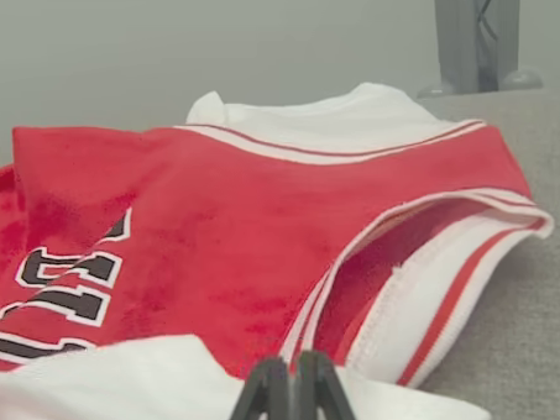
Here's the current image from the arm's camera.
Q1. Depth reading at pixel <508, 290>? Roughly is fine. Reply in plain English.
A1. About 18 centimetres.

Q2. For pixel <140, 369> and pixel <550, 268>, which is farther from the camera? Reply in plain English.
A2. Pixel <550, 268> is more distant.

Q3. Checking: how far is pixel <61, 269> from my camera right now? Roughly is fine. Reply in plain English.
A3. 22 centimetres or so.

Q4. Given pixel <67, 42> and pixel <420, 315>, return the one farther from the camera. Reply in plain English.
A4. Pixel <67, 42> lies farther out.

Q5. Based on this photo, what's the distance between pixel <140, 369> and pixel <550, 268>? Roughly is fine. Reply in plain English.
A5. About 13 centimetres apart.

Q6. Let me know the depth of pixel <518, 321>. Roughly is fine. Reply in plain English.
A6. Approximately 17 centimetres.

